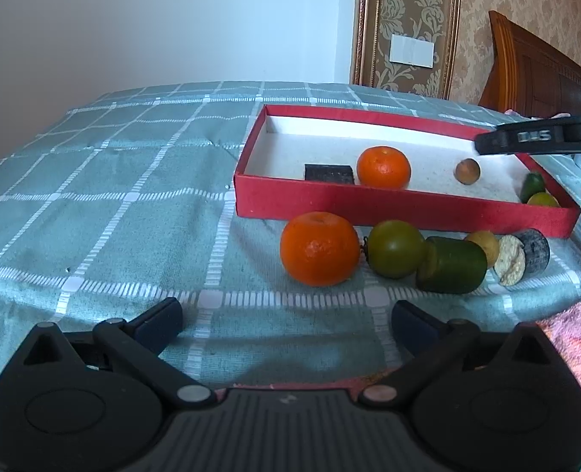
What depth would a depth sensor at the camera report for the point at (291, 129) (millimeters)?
Approx. 362 mm.
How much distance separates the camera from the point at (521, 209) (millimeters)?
Approx. 201 mm.
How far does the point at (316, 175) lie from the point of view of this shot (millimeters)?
Approx. 212 mm.
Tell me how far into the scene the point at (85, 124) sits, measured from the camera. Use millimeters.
Approx. 412 mm.
